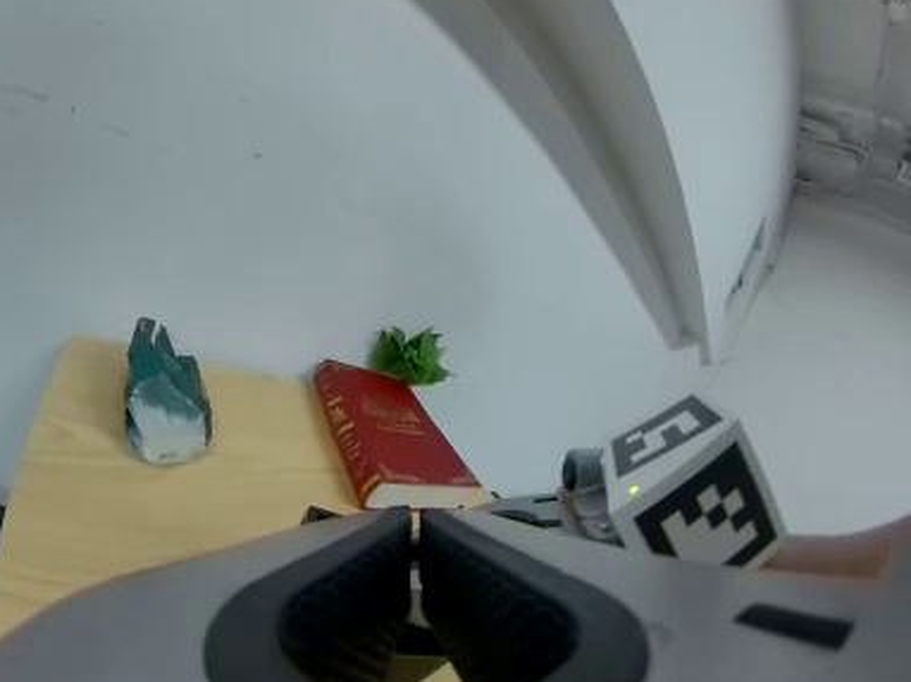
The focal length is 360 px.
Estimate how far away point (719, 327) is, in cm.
173.9
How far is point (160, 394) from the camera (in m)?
0.28
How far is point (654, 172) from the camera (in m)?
0.74
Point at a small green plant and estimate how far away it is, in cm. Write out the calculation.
Location: (411, 358)
Endpoints: (373, 354), (440, 358)
Apparent size = √((440 − 373)² + (358 − 354)²) = 67 px
Real size ≈ 13.6 cm
Depth = focal length × real size / apparent size = 360 × 13.6 / 67 = 73.1 cm
